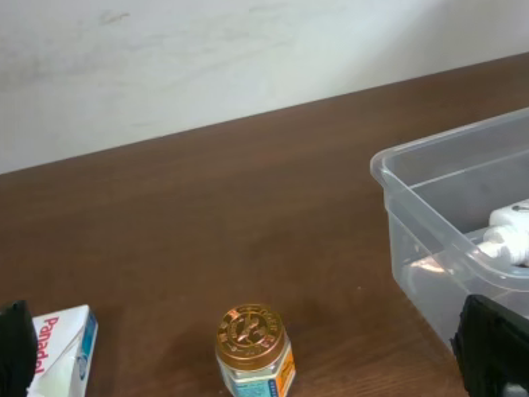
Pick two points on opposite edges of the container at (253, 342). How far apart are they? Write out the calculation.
Real size ≈ 4.2 cm
Opposite edges: (219, 364), (292, 348)
Size in the image = √((292 - 219)² + (364 - 348)²) = 75 px
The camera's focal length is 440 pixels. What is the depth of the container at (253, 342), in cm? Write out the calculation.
Distance = focal length × real size / size in the image = 440 × 4.2 / 75 = 24.6 cm
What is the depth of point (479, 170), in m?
0.323
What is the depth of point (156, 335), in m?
0.317
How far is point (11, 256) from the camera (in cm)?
43.3
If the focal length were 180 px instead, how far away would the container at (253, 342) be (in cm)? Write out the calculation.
Distance = focal length × real size / size in the image = 180 × 4.2 / 75 = 10.1 cm
